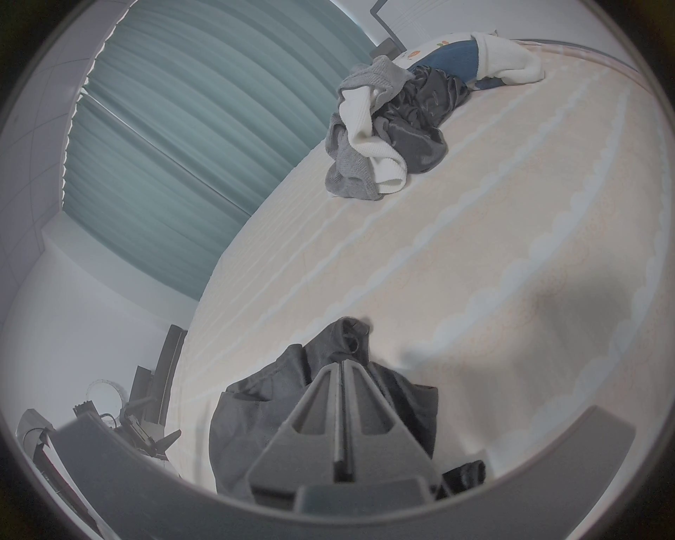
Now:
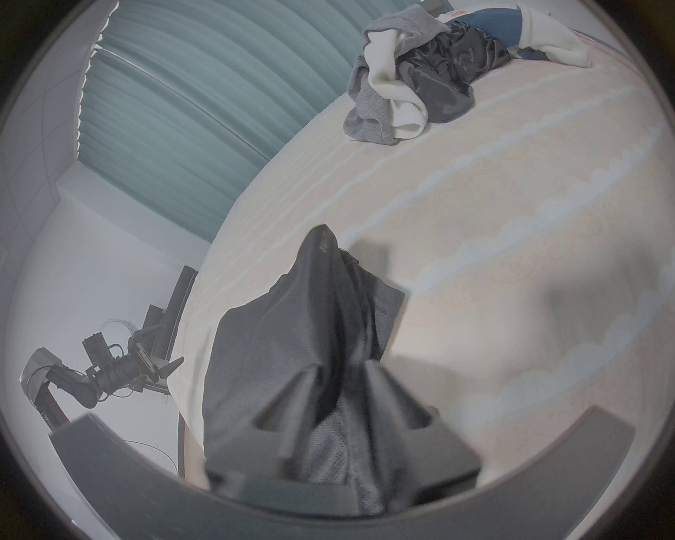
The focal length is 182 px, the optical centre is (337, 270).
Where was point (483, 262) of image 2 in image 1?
[491, 312]
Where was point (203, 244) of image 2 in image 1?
[190, 302]
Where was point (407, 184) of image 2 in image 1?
[402, 241]
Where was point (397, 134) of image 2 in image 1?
[380, 189]
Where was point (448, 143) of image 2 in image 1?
[433, 195]
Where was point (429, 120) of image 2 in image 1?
[409, 172]
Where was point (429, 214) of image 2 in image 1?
[431, 271]
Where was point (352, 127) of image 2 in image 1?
[333, 184]
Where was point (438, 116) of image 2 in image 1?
[417, 168]
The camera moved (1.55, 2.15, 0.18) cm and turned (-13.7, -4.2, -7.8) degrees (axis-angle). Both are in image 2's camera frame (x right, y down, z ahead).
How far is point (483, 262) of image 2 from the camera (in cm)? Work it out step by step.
In image 1: (491, 312)
Lens distortion: too large to triangulate
Depth ≈ 8.4 cm
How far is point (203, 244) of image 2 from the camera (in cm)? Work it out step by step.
In image 1: (190, 302)
Lens distortion: too large to triangulate
Depth ≈ 218.7 cm
